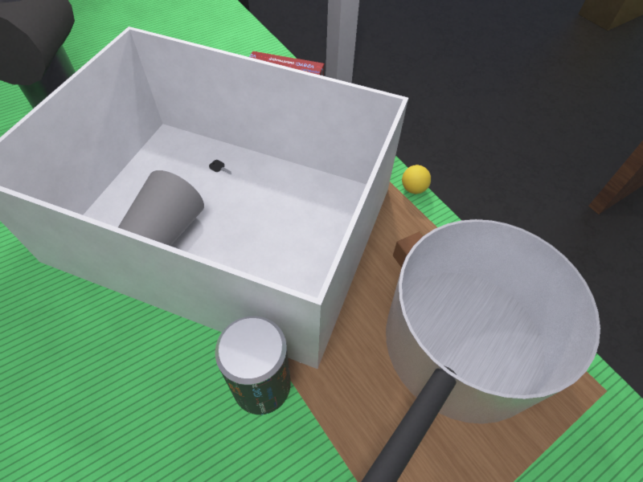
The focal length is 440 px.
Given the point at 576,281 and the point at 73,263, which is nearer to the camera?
the point at 576,281

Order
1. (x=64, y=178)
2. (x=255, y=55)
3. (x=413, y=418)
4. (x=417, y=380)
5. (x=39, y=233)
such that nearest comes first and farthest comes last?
(x=413, y=418)
(x=417, y=380)
(x=39, y=233)
(x=64, y=178)
(x=255, y=55)

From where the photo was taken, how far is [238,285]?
412mm

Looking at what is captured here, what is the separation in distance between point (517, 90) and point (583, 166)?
0.576 metres

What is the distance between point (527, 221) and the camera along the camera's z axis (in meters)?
1.852

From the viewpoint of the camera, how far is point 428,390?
393mm

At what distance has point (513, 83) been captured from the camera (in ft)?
7.795

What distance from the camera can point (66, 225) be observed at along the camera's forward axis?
1.481ft

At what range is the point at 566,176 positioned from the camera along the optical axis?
200.2cm

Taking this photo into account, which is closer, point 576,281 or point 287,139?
point 576,281

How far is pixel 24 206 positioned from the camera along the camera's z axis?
0.454 meters

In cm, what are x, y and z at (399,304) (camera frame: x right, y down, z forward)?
(7.9, 6.4, 44.8)

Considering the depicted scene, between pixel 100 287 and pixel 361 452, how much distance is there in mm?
384

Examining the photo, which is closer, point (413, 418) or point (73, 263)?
point (413, 418)

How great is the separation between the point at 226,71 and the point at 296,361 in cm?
39.7

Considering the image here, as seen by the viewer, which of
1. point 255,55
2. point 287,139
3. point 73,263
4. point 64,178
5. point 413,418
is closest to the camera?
point 413,418

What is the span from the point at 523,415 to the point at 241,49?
2.604 feet

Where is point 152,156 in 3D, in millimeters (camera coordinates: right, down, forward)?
(-270, -135, 705)

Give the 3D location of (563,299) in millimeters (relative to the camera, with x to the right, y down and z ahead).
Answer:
(272, 65, 496)

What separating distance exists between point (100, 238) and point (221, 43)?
1.946 feet

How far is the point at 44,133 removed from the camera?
0.532 meters

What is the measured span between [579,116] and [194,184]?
7.324 feet

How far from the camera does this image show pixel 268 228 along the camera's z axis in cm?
63.0
